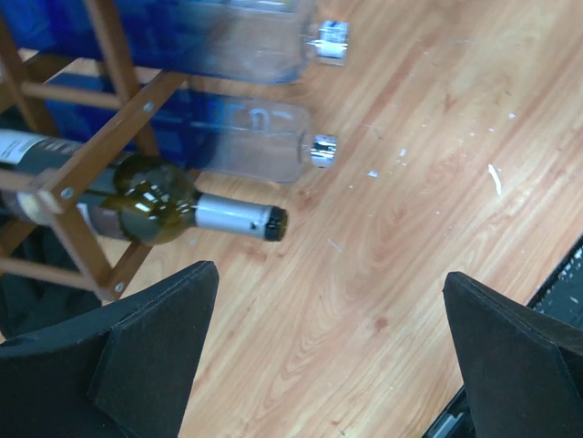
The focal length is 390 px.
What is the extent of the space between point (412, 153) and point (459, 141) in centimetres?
5.4

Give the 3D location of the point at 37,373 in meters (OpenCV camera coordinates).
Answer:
(-0.039, 0.024, 0.064)

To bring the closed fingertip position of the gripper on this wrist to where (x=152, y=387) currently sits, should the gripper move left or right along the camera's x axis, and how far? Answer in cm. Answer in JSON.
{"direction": "left", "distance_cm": 4.9}

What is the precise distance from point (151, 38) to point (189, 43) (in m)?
0.032

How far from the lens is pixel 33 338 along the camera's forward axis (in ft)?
0.259

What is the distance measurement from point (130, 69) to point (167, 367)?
27.5cm

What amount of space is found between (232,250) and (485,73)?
356mm

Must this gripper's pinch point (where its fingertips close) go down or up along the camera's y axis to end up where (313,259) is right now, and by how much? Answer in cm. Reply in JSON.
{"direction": "down", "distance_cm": 2.8}

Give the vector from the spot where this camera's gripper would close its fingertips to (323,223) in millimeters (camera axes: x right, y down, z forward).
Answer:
(25, -15, 312)

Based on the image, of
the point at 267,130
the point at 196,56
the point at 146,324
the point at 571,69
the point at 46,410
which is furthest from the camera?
the point at 571,69

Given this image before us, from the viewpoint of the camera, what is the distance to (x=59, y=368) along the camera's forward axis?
69 millimetres

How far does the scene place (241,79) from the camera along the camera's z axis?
32.9cm

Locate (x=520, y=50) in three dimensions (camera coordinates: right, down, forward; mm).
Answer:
(254, -187, 412)

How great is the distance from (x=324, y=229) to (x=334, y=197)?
0.039 metres

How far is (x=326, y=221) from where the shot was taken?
0.460 m

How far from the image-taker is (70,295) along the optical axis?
492 mm

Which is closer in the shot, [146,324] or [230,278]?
[146,324]

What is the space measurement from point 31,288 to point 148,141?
0.267 meters

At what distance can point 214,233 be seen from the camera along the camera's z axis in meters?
0.489

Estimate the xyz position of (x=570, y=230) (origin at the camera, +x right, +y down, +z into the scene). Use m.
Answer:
(0.306, 0.012, 0.400)

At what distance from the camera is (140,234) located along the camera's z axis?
0.321 metres

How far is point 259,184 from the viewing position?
1.567ft

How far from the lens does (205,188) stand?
492 millimetres

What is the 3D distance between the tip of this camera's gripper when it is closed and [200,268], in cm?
4.6

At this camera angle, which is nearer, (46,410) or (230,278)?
(46,410)

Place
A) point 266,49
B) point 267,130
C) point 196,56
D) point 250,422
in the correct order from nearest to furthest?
point 266,49, point 196,56, point 267,130, point 250,422

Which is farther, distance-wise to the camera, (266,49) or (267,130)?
(267,130)
